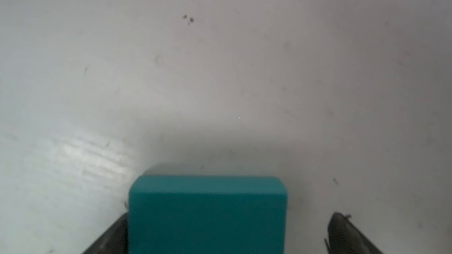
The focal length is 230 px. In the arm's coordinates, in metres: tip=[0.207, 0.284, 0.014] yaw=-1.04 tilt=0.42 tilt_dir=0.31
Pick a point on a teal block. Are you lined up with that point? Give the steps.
Teal block: pixel (207, 218)
Going straight down, the gripper lands at: (237, 227)
Error right in the picture ~ -0.013 m
Error up in the picture ~ 0.009 m
Picture right, in the arm's axes = (cos(yaw), sin(yaw)) = (cos(-1.04), sin(-1.04)) = (0.506, -0.862)
Picture up, in the arm's axes = (-sin(yaw), cos(yaw)) = (0.862, 0.506)
Move = error right * picture right + error up * picture up = -0.013 * (0.506, -0.862) + 0.009 * (0.862, 0.506) = (0.001, 0.016) m
Goal = tip + move = (0.207, 0.284) + (0.001, 0.016) = (0.208, 0.300) m
Length of the move = sqrt(0.001**2 + 0.016**2) = 0.016 m
Lined up (within 0.02 m)? 0.016 < 0.02, so yes
